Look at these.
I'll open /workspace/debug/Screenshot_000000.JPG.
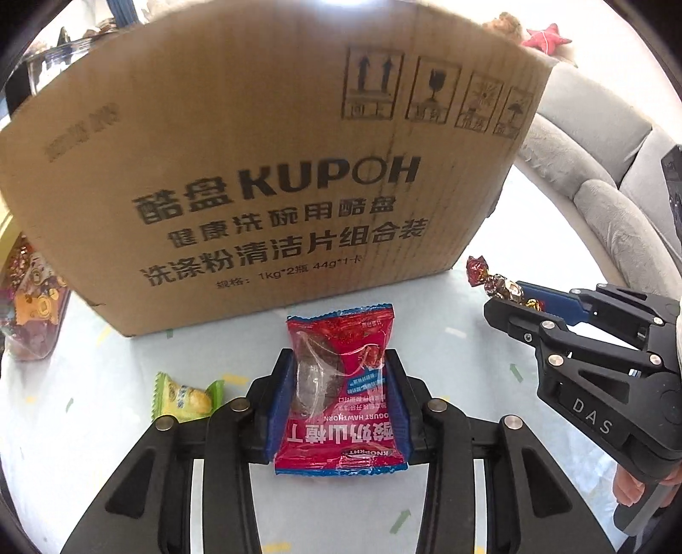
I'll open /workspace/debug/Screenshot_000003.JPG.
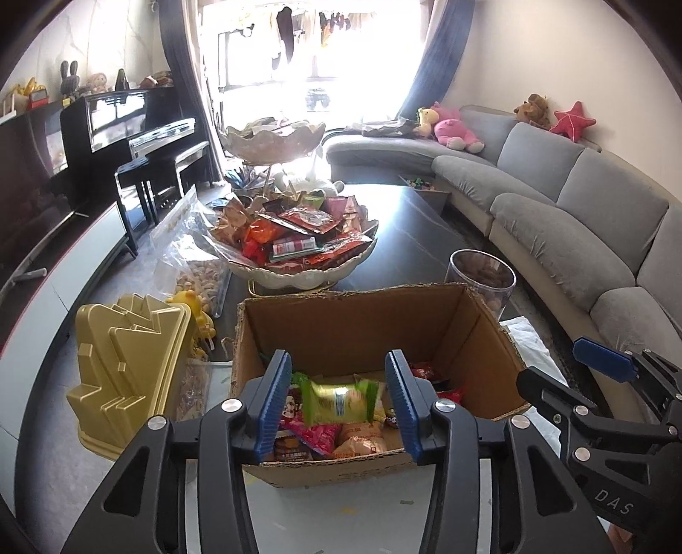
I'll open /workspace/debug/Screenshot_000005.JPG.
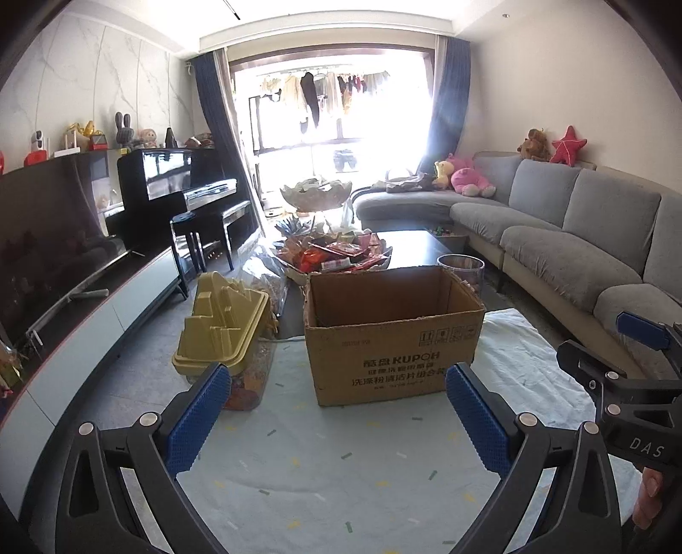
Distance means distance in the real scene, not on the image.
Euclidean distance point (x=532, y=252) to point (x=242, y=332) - 1202 mm
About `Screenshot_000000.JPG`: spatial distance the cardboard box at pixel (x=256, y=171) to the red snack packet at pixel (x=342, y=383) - 86 mm
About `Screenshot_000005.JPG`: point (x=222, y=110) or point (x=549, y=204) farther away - point (x=222, y=110)
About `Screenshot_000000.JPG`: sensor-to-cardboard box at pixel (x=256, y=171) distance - 73 mm
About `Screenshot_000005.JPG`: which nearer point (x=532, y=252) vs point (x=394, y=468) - point (x=394, y=468)
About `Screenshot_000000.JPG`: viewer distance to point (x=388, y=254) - 132 mm
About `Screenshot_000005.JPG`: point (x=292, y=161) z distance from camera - 3871 mm
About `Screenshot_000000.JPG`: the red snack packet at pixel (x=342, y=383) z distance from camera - 104 mm
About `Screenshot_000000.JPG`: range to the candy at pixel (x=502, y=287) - 134 mm
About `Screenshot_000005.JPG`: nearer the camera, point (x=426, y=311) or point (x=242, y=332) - point (x=242, y=332)
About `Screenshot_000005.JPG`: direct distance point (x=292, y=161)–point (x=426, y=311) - 4119 mm
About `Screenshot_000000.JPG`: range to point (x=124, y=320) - 112 mm
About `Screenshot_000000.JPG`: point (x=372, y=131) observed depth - 71 mm
